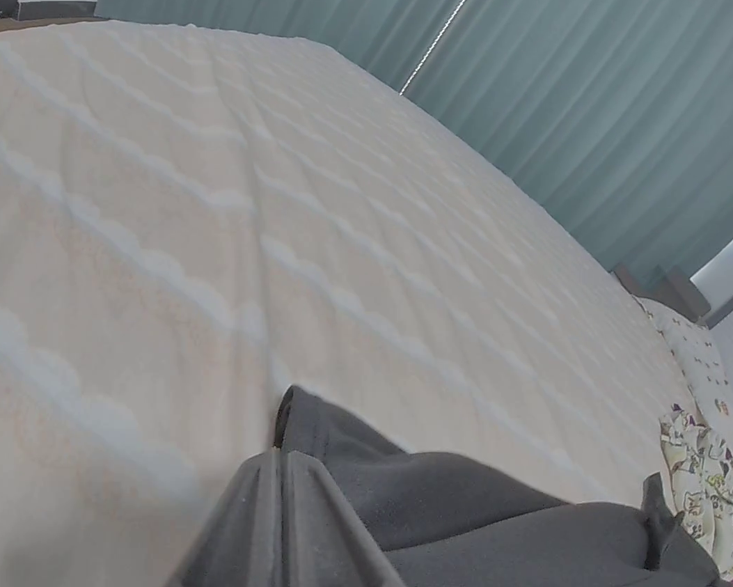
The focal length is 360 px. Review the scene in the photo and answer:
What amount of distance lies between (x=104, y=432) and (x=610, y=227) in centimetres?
195.3

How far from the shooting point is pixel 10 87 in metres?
0.157

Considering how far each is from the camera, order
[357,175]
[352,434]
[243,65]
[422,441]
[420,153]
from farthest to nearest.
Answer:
1. [420,153]
2. [243,65]
3. [357,175]
4. [422,441]
5. [352,434]

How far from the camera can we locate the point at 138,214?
17.2 cm

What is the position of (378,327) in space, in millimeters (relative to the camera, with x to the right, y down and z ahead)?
(8, 22, 239)

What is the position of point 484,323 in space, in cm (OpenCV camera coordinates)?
(11.1, 2.8, 33.9)

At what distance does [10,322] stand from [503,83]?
163.7 centimetres

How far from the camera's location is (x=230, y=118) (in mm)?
289

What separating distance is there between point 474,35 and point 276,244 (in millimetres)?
1472

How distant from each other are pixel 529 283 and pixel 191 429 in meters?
0.493

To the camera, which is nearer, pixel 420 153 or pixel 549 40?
pixel 420 153

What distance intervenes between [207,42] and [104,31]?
184 mm

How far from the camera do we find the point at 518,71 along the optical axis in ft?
4.177

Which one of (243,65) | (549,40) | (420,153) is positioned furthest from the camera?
(549,40)

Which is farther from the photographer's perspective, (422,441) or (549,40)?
(549,40)

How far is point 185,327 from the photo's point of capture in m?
0.150

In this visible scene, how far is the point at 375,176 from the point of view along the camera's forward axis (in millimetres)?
411

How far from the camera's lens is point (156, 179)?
20.0 cm

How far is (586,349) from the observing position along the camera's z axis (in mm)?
504

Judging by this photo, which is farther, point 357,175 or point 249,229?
point 357,175

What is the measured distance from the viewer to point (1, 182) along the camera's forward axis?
0.400 feet

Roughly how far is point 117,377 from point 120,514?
0.052 metres

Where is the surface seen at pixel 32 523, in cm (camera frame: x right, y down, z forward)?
(-9.7, 7.4, 6.9)
